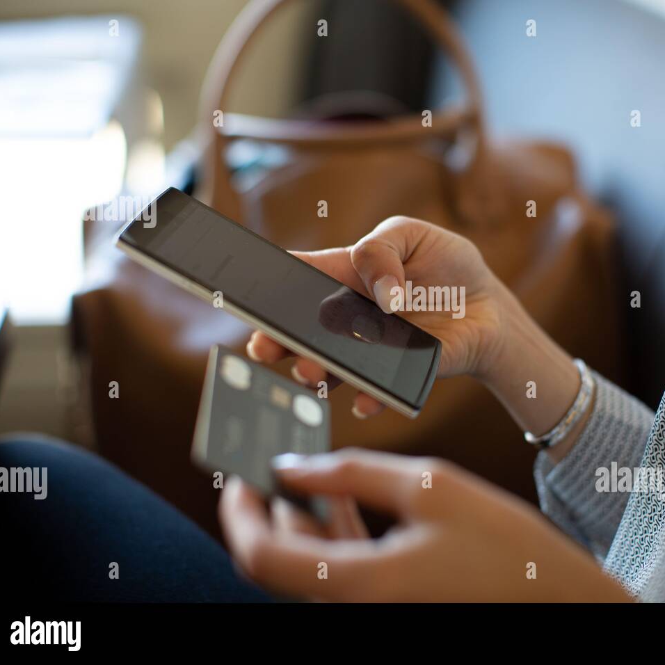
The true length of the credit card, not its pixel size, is eight centimetres.
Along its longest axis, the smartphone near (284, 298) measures fifteen centimetres.
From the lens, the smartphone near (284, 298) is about fifty-six centimetres away.
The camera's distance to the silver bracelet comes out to sixty-four centimetres.
